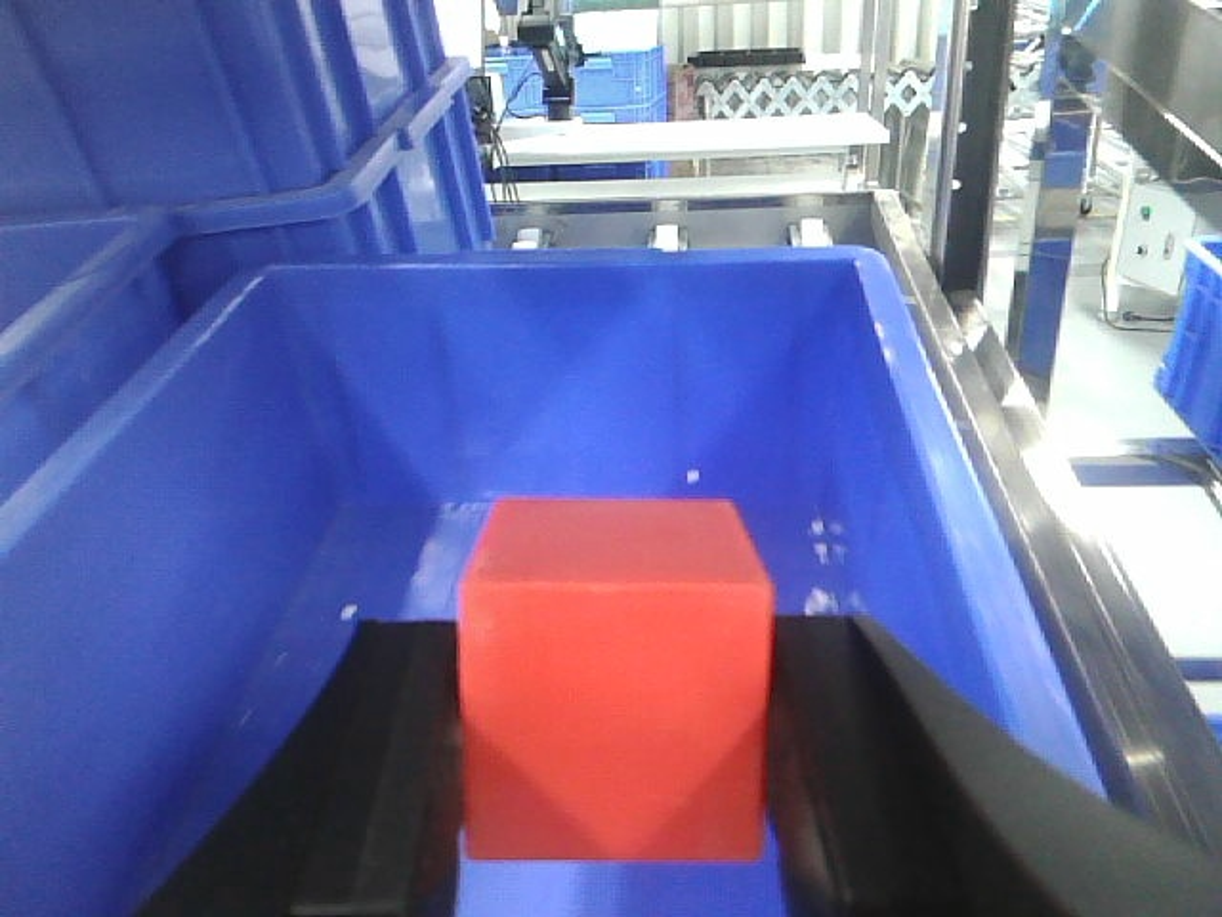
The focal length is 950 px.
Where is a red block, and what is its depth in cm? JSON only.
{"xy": [615, 648], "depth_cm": 10.5}
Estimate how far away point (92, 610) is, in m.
0.386
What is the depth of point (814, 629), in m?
0.109
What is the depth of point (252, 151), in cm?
54.5
